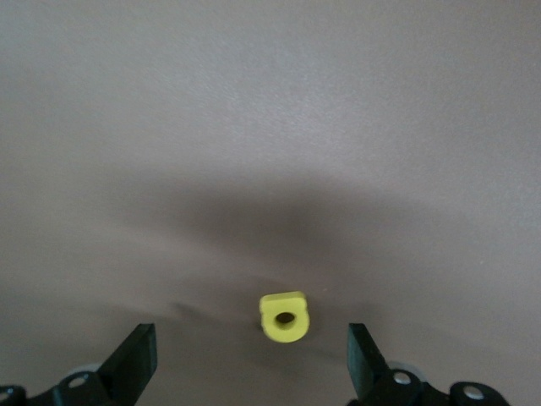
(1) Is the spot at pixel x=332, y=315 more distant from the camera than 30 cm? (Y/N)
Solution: N.
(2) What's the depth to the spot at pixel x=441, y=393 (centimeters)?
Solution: 10.3 cm.
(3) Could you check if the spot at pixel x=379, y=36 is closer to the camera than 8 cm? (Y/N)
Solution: N.
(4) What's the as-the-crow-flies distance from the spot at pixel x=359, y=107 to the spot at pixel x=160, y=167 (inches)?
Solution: 4.1 in.
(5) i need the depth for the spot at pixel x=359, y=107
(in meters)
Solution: 0.162 m.
